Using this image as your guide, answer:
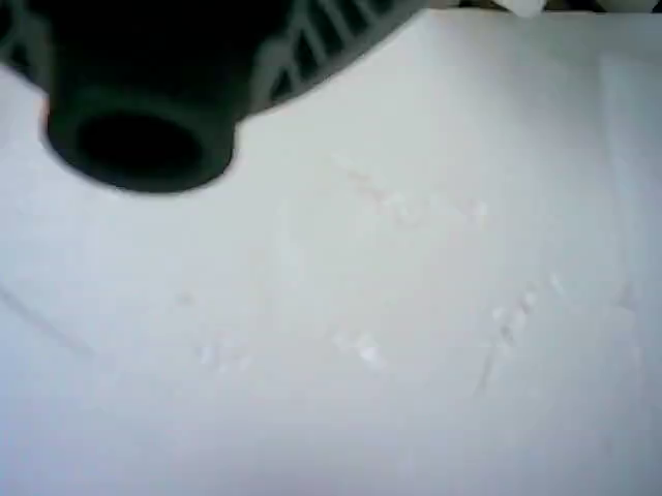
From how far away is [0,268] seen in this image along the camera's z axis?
0.762 feet

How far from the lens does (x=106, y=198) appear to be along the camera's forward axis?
0.220 metres

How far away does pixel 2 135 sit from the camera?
20.9 cm

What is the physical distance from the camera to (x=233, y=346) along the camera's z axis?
250 millimetres

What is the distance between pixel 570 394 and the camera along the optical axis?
0.264m

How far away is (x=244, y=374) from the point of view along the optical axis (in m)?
0.256

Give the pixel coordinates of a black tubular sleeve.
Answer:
[140, 133]

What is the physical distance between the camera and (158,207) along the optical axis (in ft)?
0.727
